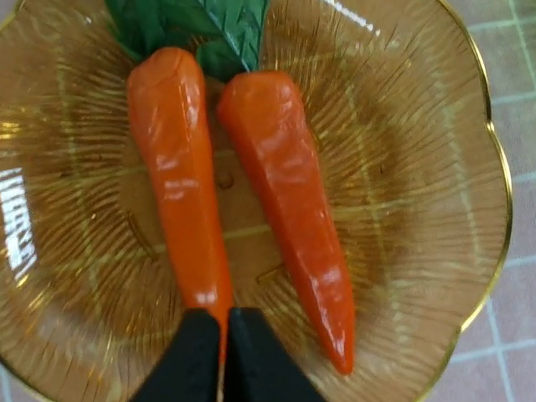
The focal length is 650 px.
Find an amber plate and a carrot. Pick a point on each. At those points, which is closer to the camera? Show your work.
Amber plate: at (67, 280), depth ~ 30.7 cm
Carrot: at (166, 88), depth ~ 27.6 cm
Comparison: 27.6 < 30.7
Closer to the camera: carrot
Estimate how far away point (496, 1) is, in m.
0.34
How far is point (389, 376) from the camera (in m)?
0.30
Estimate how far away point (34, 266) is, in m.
0.30
